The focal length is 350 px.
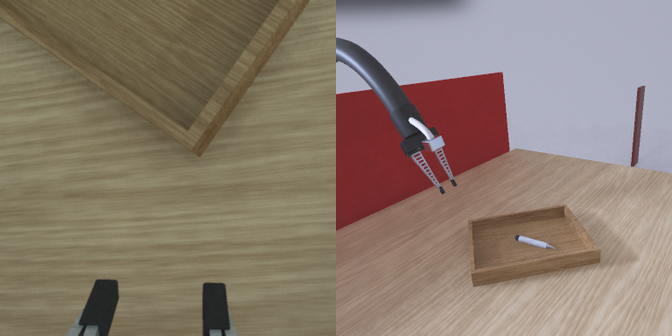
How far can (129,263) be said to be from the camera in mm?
223

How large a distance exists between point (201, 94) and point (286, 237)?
0.10 m

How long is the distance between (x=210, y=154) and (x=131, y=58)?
0.08 m

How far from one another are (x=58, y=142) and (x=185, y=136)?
0.327ft

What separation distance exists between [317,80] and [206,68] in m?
0.07

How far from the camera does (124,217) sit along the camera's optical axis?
22.7cm

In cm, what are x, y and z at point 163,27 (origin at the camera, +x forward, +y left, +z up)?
(22.9, 0.3, 9.2)

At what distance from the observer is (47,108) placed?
0.25m

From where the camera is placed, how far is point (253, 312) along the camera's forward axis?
0.20 metres

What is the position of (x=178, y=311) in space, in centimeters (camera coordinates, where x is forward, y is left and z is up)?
(21.3, -0.6, -8.7)

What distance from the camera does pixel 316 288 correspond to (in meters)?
0.20

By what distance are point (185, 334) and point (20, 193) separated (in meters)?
0.14

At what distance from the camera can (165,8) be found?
0.755 feet

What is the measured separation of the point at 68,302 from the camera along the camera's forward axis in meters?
0.23

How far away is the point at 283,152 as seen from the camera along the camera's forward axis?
0.21 metres

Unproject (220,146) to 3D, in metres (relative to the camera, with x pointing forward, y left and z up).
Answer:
(0.216, -0.033, 0.013)

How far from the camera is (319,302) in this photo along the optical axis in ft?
0.64
